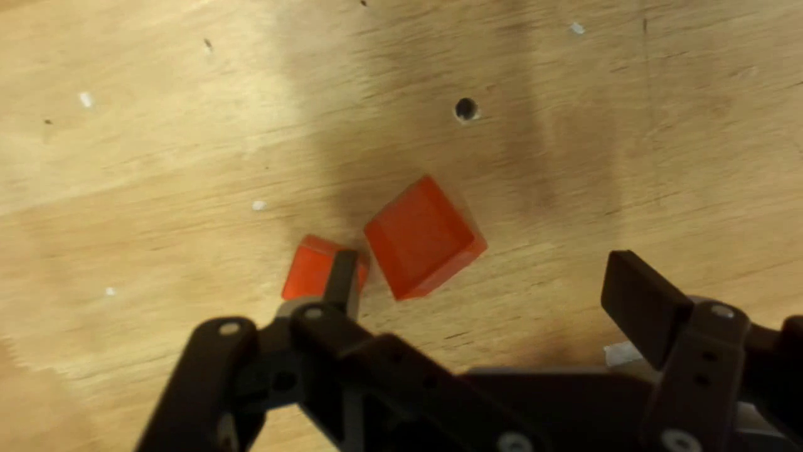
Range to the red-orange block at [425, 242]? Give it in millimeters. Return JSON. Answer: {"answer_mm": 188}
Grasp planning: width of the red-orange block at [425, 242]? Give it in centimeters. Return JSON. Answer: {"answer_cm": 4.0}
